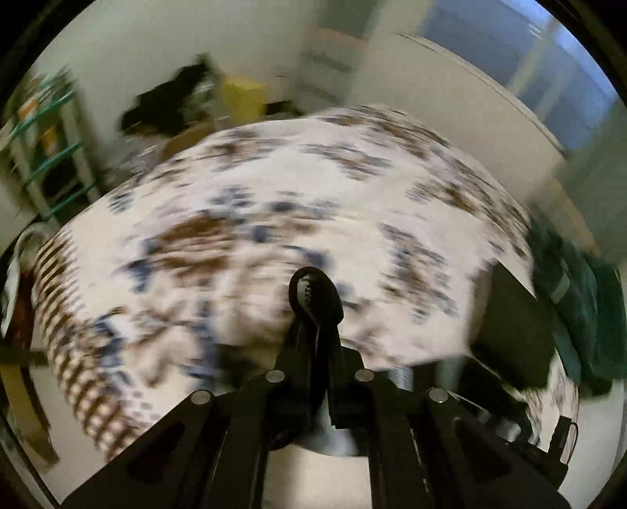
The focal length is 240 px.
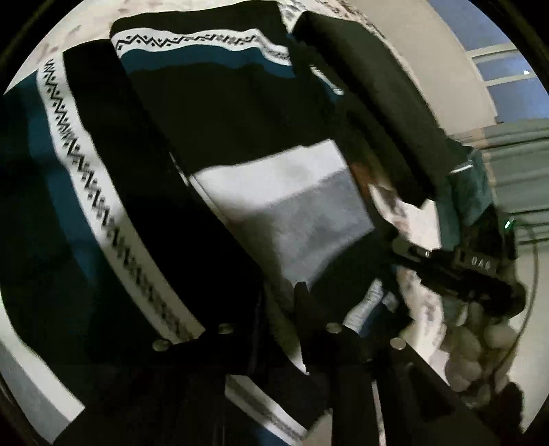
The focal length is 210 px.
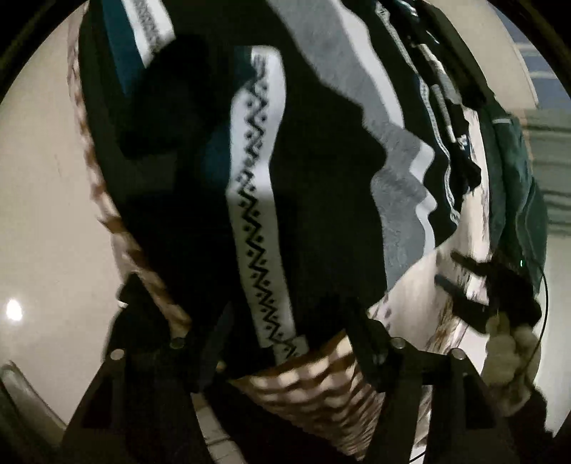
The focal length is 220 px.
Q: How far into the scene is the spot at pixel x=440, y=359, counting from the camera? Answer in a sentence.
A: The distance from the camera to the spot at pixel x=440, y=359 is 6.2 centimeters.
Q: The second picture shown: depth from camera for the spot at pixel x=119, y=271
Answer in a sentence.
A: Relative to the camera, the spot at pixel x=119, y=271 sits at a depth of 8.6 centimeters.
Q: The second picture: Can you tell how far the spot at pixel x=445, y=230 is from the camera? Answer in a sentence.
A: The spot at pixel x=445, y=230 has a depth from the camera of 45.5 centimeters.
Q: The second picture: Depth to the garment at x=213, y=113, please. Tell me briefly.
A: The garment at x=213, y=113 is at a depth of 11.8 centimeters.
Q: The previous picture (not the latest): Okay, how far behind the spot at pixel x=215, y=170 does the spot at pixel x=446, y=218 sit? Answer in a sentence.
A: The spot at pixel x=446, y=218 is farther from the camera than the spot at pixel x=215, y=170 by 33.1 centimeters.
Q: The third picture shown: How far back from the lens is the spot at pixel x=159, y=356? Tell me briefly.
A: The depth of the spot at pixel x=159, y=356 is 6.1 centimeters.
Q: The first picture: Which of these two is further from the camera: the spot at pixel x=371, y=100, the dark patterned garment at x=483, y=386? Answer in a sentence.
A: For the spot at pixel x=371, y=100 versus the dark patterned garment at x=483, y=386, the deeper object is the spot at pixel x=371, y=100.
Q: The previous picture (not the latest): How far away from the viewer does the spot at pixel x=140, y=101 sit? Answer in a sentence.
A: From the lens, the spot at pixel x=140, y=101 is about 9.1 centimeters away.
